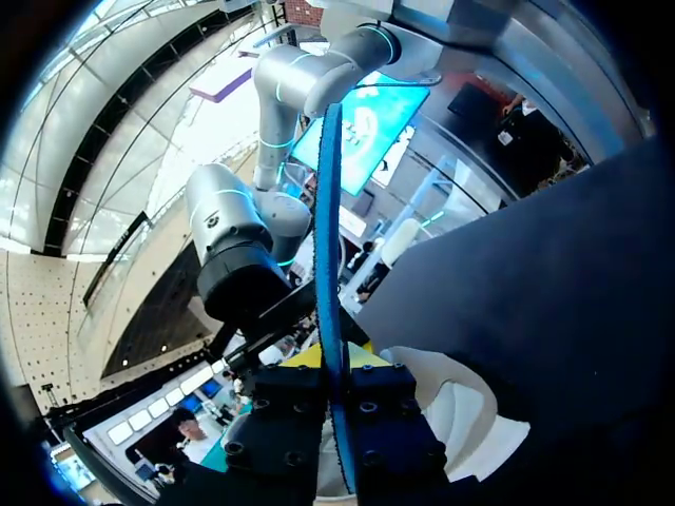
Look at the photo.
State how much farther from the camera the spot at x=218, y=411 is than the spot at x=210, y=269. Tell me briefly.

379.8 centimeters farther.

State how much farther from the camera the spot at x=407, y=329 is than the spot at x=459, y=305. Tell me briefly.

11.4 centimeters farther.

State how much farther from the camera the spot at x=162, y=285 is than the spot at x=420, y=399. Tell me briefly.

450.1 centimeters farther.

